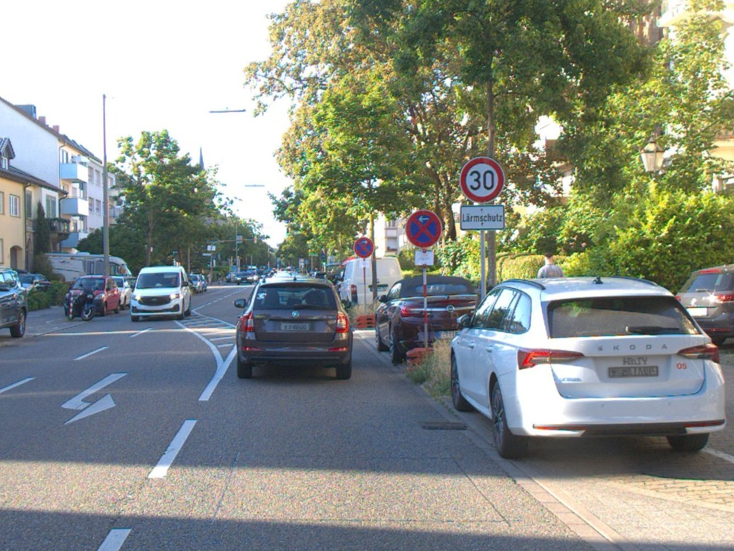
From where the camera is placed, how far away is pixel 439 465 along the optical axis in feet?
25.8

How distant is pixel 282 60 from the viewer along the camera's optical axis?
119 ft

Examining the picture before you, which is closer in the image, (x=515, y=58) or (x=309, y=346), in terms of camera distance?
(x=515, y=58)

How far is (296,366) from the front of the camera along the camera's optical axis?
522 inches

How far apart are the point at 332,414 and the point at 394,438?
1642 mm

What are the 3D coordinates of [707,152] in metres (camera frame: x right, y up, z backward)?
(9.52, 3.28, -27.13)

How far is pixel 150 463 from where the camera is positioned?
25.0 feet

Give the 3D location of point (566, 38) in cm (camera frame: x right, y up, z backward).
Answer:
(263, 299, -1271)

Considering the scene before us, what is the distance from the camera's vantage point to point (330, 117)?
28774mm

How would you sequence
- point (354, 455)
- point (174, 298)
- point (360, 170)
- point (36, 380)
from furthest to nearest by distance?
point (174, 298), point (360, 170), point (36, 380), point (354, 455)

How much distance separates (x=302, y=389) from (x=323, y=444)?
4.19 m

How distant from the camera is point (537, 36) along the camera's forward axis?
1179cm

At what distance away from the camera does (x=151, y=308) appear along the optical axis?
3205 centimetres

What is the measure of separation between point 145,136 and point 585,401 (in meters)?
47.5

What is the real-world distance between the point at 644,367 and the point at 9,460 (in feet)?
16.9

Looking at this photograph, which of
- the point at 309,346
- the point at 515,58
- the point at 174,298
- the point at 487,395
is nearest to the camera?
the point at 487,395

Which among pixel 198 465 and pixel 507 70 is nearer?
pixel 198 465

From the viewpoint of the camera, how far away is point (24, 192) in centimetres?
6594

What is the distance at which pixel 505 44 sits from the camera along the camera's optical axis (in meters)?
12.8

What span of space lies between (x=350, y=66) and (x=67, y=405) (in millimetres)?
24983

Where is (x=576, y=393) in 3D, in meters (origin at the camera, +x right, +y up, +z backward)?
(1.61, -0.87, -7.45)

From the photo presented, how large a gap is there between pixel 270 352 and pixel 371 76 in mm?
18151

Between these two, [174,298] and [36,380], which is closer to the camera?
[36,380]
